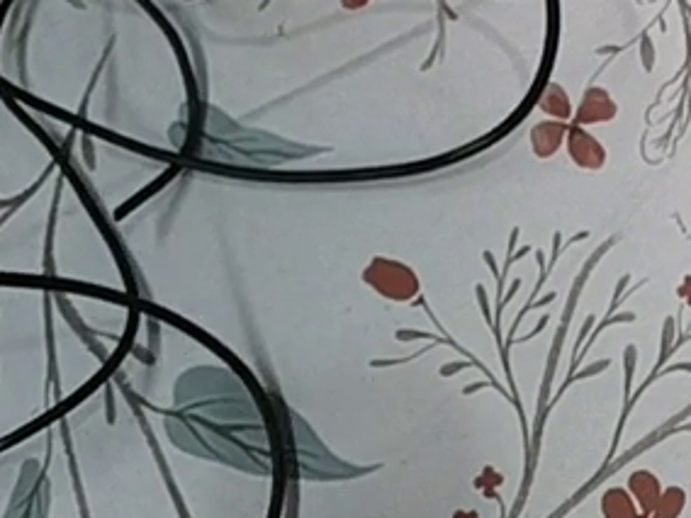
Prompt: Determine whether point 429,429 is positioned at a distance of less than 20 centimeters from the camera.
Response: Yes.

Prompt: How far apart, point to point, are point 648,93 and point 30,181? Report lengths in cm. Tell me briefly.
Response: Straight line: 10 centimeters.

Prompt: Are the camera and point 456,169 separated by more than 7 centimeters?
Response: Yes.

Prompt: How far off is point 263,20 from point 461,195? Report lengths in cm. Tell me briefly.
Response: Approximately 5 centimeters.

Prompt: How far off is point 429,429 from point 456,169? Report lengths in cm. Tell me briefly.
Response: Just about 4 centimeters.

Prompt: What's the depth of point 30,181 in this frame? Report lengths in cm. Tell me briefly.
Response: Depth: 14 centimeters.

